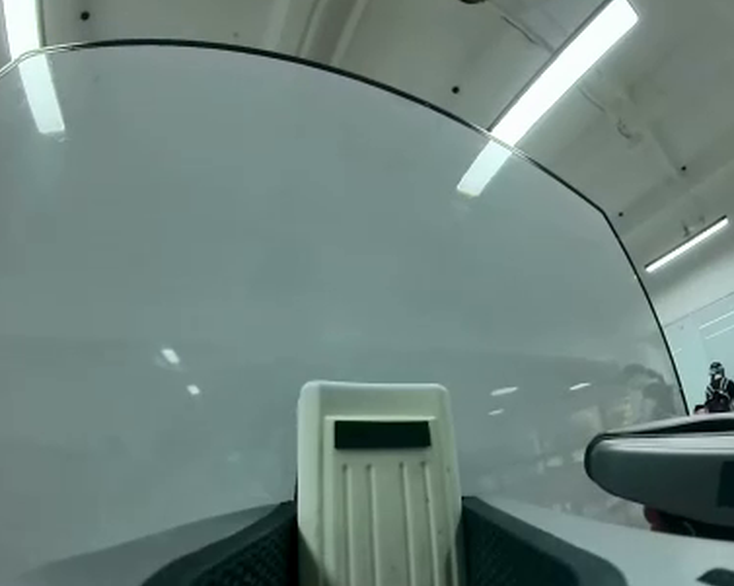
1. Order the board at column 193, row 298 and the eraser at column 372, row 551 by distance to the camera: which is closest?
The eraser.
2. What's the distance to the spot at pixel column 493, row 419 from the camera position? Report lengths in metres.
Approx. 0.186 m.
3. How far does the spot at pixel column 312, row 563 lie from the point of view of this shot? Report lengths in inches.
Approx. 2.3 in.
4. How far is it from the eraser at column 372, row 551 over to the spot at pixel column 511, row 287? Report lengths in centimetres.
Approx. 27.6 cm.
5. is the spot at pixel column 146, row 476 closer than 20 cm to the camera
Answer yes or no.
Yes.
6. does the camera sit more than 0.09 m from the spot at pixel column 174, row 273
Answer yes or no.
Yes.
